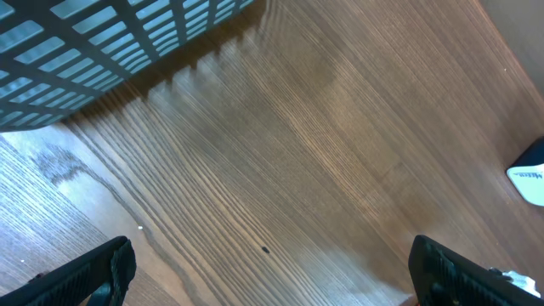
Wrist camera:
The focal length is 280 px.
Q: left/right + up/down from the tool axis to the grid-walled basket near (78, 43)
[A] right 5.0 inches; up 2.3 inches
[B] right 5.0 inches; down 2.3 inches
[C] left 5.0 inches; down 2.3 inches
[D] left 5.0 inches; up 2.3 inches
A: [D]
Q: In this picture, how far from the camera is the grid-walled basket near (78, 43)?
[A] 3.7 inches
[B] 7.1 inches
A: [B]
